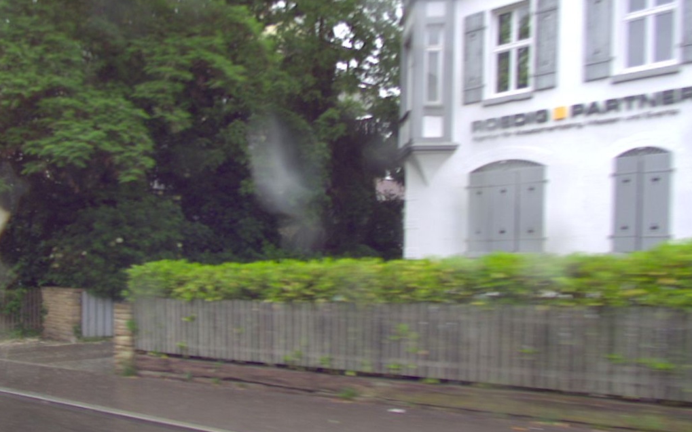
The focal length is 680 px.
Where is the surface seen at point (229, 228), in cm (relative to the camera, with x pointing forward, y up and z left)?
(1948, -33, 339)

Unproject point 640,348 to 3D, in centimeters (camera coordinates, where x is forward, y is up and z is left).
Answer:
(666, -118, -260)

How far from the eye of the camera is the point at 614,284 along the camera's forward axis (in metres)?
6.79

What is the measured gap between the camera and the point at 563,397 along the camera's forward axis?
6800 millimetres

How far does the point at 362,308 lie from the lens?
853cm

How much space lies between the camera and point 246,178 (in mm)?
17684

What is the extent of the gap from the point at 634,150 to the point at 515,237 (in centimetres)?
274

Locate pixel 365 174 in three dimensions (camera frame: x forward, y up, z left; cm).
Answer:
(2606, 147, -64)

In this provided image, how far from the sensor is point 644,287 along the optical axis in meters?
6.65

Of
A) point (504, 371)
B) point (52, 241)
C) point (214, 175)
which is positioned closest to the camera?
point (504, 371)

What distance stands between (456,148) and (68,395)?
10.7 metres

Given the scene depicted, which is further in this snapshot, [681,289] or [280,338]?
[280,338]

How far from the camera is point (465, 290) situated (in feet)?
24.6

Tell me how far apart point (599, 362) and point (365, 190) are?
673 inches

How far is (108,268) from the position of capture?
49.2 ft

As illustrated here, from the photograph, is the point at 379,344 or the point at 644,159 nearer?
the point at 379,344

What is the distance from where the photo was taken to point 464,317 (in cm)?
741

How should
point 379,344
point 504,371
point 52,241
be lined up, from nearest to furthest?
1. point 504,371
2. point 379,344
3. point 52,241

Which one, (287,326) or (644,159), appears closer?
(287,326)

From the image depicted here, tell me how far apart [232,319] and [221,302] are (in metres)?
0.29

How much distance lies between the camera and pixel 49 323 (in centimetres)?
1550

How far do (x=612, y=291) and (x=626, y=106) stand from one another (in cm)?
869

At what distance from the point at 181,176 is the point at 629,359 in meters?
15.2
